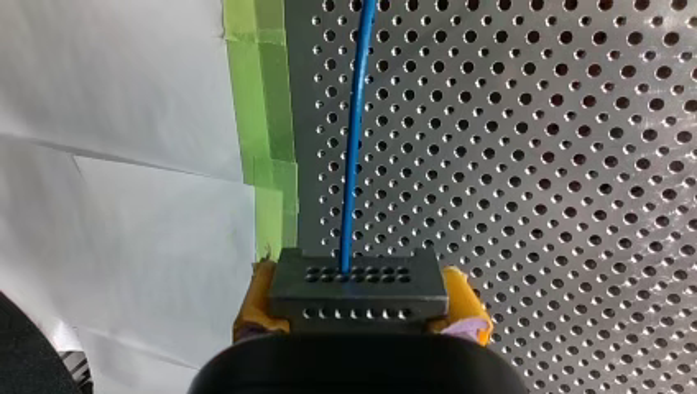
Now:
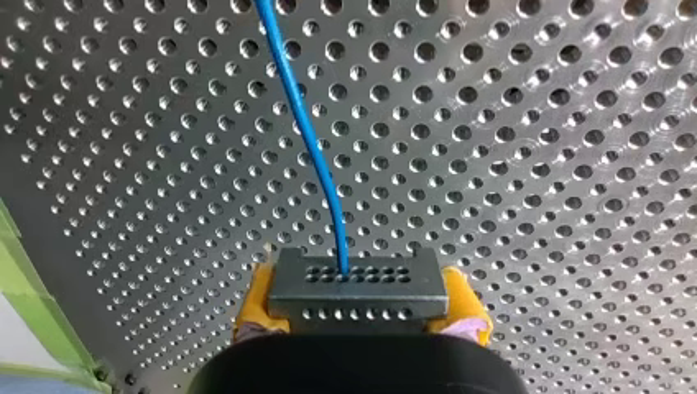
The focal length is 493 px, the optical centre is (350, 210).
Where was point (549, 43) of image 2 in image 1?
[678, 340]
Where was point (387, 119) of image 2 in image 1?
[573, 364]
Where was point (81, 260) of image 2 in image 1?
out of view
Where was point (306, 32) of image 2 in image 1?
[534, 314]
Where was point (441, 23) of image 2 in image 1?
[615, 322]
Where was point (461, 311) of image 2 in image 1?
on the gripper
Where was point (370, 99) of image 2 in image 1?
[565, 352]
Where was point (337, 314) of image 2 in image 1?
moved
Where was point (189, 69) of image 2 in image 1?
hidden
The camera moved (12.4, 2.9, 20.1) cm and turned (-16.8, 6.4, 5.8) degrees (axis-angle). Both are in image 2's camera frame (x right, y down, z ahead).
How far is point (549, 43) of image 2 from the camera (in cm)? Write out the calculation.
Same point in image 1: (678, 340)
Lens distortion: small
Without the rotation = (678, 340) rotated by (16.8, -6.4, -5.8) degrees = (601, 161)
Disparity in y = 161 - 43 = 118 px
Pixels from centre = 161 - 210 = -49 px
Depth = (focal length · move down - pixels from centre · move ahead) / disparity = (493 · 2.9 - (-49) · 20.1) / 118 = (1429.7 - (-984.9)) / 118 = 2414.6 / 118 = 20.5 cm
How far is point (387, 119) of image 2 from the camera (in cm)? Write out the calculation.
Same point in image 1: (573, 364)
Lens distortion: small
Without the rotation = (573, 364) rotated by (16.8, -6.4, -5.8) degrees = (508, 193)
Disparity in x = 508 - 387 = 121 px
Pixels from centre = 508 - 350 = 158 px
Depth = (focal length · move right - pixels from centre · move ahead) / disparity = (493 · 12.4 - 158 · 20.1) / 121 = (6113.2 - 3175.8) / 121 = 2937.4 / 121 = 24.3 cm
